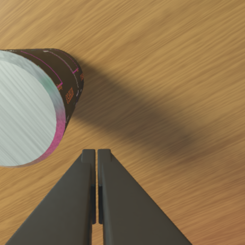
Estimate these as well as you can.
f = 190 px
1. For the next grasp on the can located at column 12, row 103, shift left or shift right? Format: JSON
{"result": "left"}
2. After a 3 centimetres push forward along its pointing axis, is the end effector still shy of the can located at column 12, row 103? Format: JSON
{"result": false}
